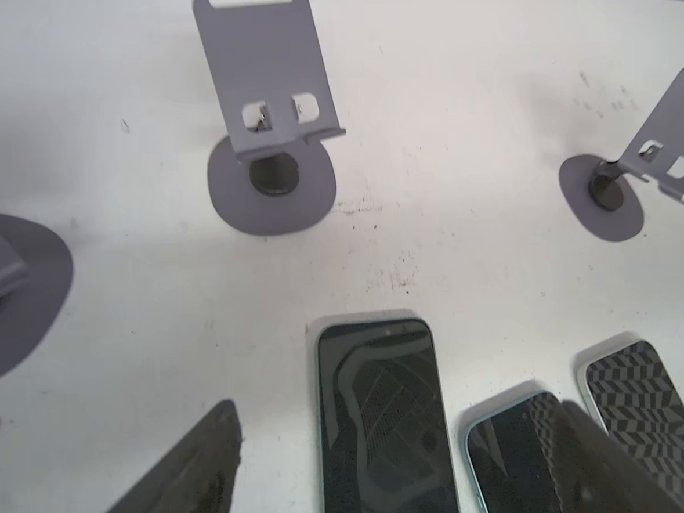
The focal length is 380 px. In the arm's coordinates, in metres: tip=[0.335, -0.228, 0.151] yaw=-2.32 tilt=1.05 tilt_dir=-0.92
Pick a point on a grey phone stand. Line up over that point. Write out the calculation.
Grey phone stand: at (270, 170)
Spot straight below the gripper: (318, 445)
Offset right in the picture: about -0.046 m
Offset up in the picture: about 0.150 m
Picture right, in the arm's axes = (cos(yaw), sin(yaw)) = (cos(-2.32), sin(-2.32)) = (-0.681, -0.732)
Picture up, in the arm's axes = (-sin(yaw), cos(yaw)) = (0.732, -0.681)
Move = offset right * picture right + offset up * picture up = -0.046 * (-0.681, -0.732) + 0.150 * (0.732, -0.681) = (0.141, -0.068) m
Goal = tip + move = (0.335, -0.228) + (0.141, -0.068) = (0.476, -0.296) m
Length of the move = sqrt(0.141^2 + (-0.068)^2) = 0.157 m
Already lined up (within 0.02 m)? 0.157 >= 0.02, so no
